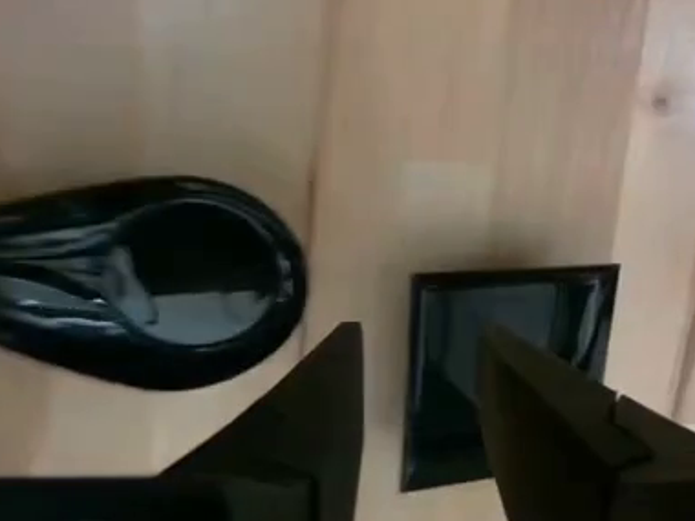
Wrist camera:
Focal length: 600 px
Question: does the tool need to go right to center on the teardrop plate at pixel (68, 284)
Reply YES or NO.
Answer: NO.

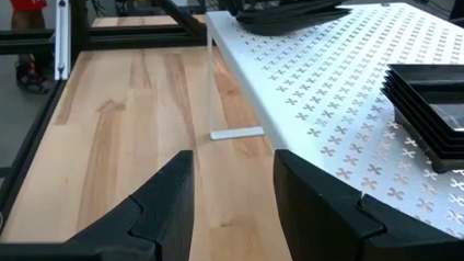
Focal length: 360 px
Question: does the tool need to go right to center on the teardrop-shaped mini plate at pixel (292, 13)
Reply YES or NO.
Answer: YES.

